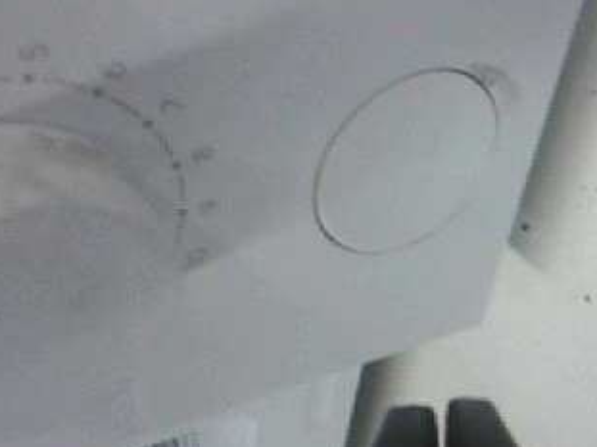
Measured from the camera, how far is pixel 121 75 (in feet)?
0.383

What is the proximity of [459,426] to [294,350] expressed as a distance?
0.057 m

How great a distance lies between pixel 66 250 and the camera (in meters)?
0.111

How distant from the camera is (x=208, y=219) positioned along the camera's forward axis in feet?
0.446

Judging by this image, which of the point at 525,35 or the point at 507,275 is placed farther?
the point at 507,275

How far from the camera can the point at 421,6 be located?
5.22 inches

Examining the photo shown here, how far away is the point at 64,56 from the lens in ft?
0.368

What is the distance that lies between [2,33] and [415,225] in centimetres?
7.5

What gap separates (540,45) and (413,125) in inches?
0.97

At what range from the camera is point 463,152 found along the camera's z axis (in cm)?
15.4

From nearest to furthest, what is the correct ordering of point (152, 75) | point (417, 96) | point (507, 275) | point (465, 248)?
point (152, 75)
point (417, 96)
point (465, 248)
point (507, 275)

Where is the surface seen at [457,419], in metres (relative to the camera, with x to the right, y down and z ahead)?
(0.019, 0.023, 0.112)

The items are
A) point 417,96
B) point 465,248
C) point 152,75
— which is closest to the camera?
point 152,75

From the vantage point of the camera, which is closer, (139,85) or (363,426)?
(139,85)

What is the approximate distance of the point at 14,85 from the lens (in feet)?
0.365

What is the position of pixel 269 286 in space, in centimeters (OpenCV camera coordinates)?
(-0.4, 1.0, 15.0)

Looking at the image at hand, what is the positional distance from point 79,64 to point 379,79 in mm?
43

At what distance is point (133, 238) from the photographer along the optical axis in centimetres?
11.5

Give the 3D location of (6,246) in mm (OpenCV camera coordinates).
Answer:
(-31, 2, 107)

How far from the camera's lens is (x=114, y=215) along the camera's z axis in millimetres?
112

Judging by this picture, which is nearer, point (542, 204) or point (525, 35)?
point (525, 35)
